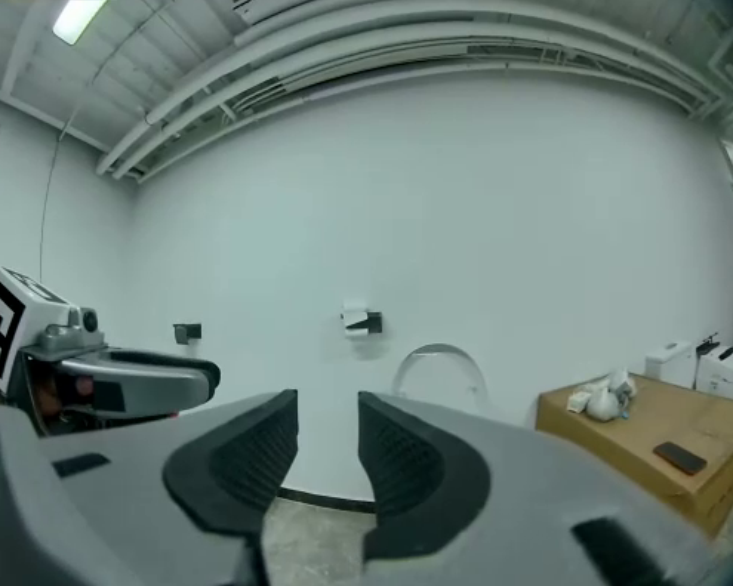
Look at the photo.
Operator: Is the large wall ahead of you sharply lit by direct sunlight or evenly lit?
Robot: Evenly lit
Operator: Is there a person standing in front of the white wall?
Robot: No, nobody is standing in front of the white wall.
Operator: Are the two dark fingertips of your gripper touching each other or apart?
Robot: Apart
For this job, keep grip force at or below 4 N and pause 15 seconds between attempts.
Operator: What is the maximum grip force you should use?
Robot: The maximum grip force is 4 N.
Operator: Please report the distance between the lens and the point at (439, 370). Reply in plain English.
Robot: It's roughly 805 millimetres from the lens.
